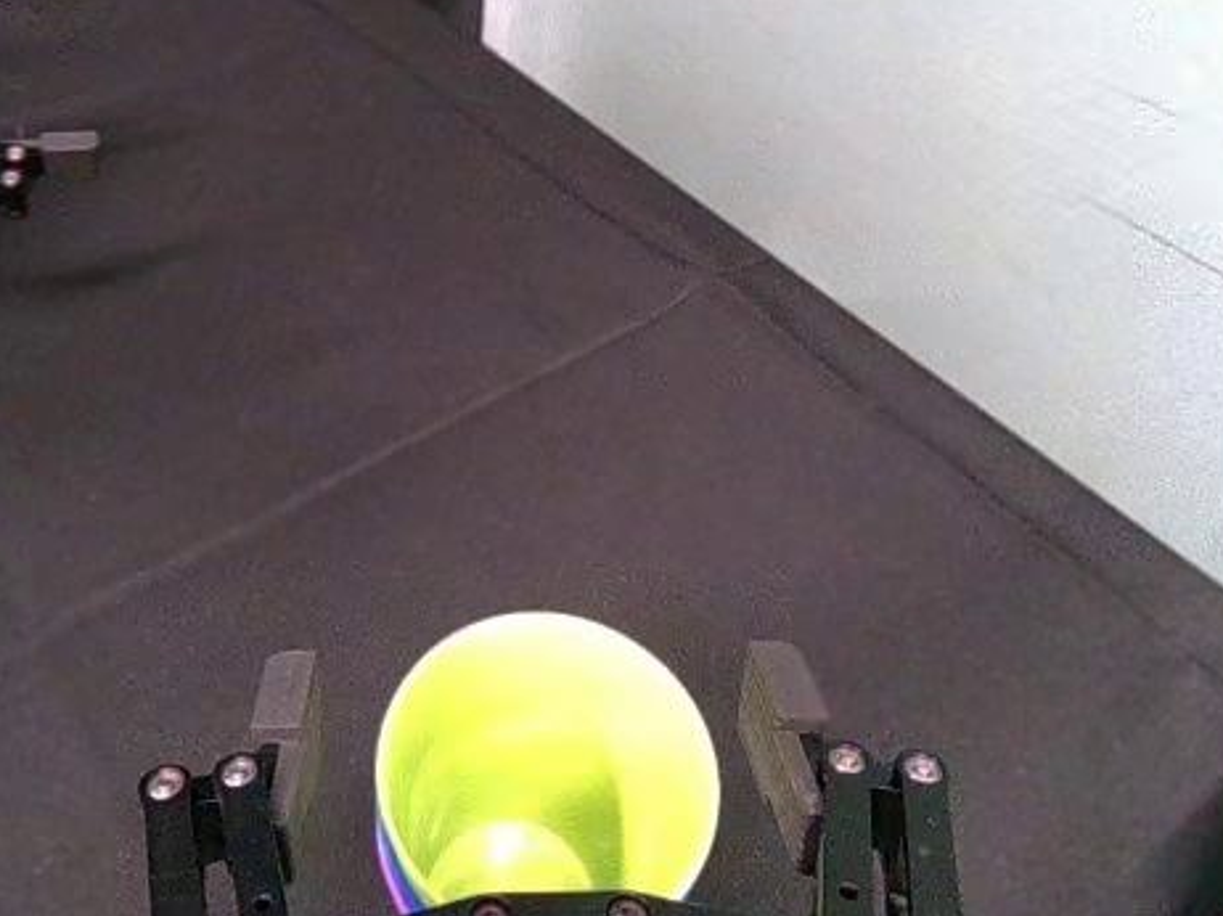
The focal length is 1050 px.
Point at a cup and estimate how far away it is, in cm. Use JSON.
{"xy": [541, 761], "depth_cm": 23.7}
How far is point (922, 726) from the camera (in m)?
0.31
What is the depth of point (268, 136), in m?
0.52
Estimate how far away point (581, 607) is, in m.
0.34
